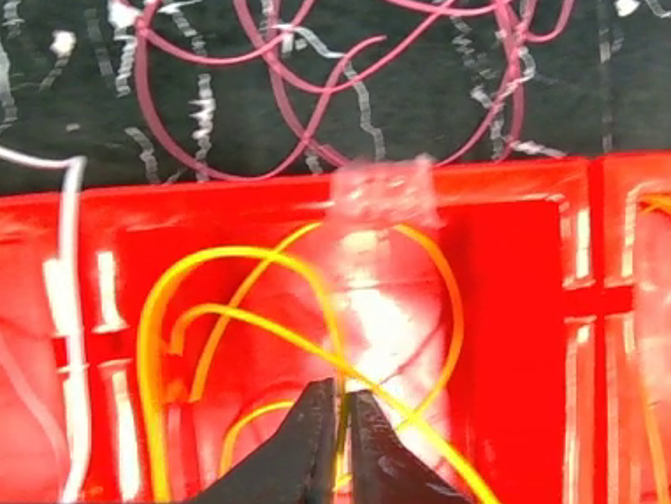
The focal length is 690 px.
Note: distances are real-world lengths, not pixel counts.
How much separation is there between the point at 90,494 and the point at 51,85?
0.133 metres

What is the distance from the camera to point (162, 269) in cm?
16.1

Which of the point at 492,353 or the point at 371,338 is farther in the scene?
the point at 371,338

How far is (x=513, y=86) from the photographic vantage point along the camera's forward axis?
24.0 centimetres

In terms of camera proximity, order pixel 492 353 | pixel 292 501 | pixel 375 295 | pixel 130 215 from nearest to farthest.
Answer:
pixel 292 501, pixel 130 215, pixel 492 353, pixel 375 295

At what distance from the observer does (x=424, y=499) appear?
0.083 meters

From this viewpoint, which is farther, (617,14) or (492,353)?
(617,14)

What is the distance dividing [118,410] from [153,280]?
31mm

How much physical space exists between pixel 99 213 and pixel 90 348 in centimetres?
3.0

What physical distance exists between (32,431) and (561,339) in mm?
174

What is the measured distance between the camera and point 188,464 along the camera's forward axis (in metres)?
0.219

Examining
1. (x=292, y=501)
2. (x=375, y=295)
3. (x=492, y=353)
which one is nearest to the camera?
(x=292, y=501)

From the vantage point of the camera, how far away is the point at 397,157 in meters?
0.238

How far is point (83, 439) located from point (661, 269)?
0.665 ft

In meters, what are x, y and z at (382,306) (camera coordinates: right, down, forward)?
(0.016, 0.019, 0.235)

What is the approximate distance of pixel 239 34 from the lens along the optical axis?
23.0 cm

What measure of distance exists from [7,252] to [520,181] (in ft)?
0.532

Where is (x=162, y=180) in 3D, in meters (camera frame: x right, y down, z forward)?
(-0.057, -0.023, 0.230)

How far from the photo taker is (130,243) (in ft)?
0.505

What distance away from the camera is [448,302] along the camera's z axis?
0.771 ft

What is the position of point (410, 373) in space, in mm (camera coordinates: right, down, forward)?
(26, 43, 237)

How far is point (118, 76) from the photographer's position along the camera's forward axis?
0.745 ft

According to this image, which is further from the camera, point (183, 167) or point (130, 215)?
point (183, 167)
